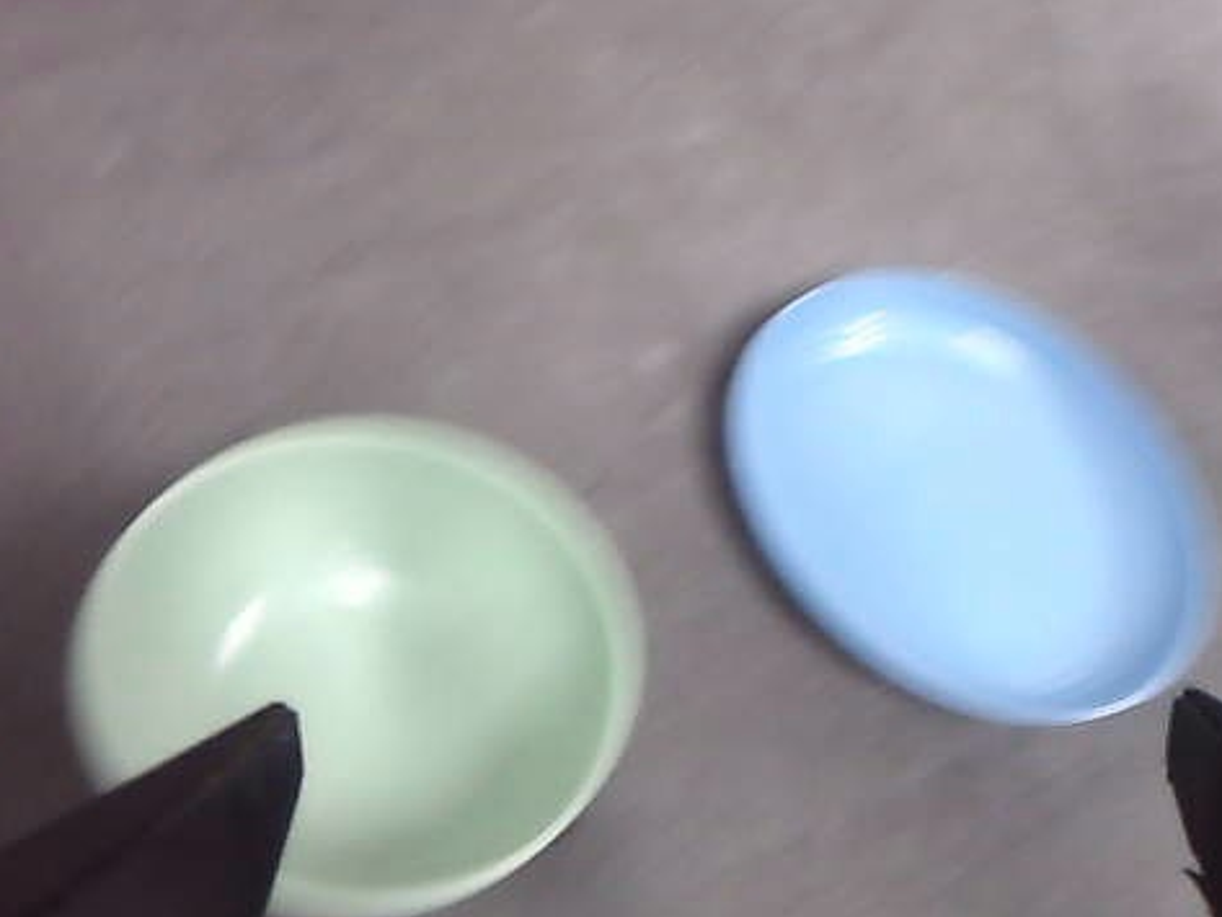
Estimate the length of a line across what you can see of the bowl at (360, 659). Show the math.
Physical size ≈ 13.8 cm
Edge pixels: (150, 505), (580, 815)
Size in pixels = √((580 − 150)² + (815 − 505)²) = 530 px
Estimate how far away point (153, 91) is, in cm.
45.2
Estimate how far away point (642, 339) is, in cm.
46.9
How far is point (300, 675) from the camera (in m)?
0.344
